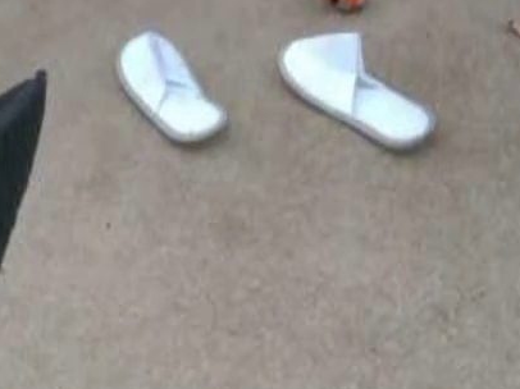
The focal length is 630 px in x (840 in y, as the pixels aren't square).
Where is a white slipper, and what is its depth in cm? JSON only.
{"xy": [320, 67], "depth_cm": 91.9}
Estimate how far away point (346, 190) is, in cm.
78.1
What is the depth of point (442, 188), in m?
0.770
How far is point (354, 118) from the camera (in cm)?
85.4
